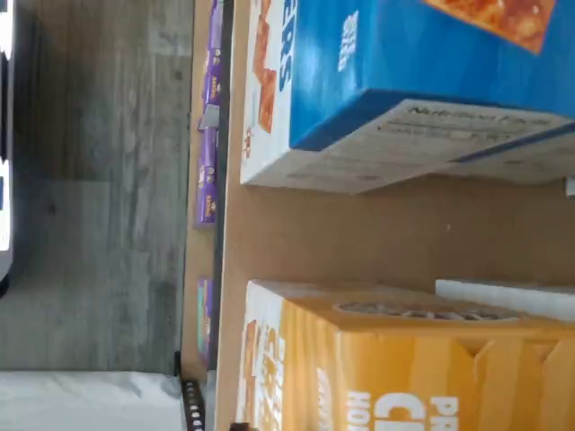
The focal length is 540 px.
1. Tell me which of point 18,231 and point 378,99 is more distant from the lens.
point 18,231
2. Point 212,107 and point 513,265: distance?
approx. 54 cm
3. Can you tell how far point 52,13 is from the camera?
approx. 99 cm
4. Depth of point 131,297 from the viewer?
approx. 100 cm
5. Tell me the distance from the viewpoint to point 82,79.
approx. 100 cm
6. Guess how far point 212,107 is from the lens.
approx. 79 cm
